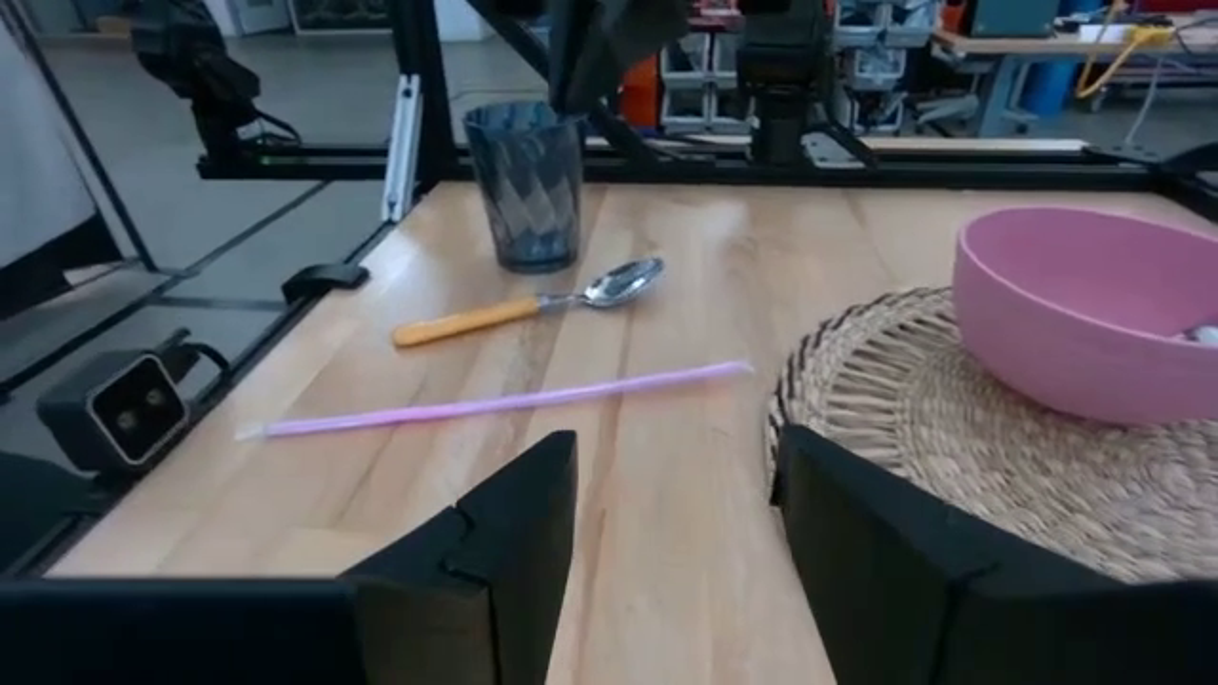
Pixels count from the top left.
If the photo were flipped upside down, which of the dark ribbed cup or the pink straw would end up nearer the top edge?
the pink straw
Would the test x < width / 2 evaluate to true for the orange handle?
yes
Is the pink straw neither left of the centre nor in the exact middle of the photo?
no
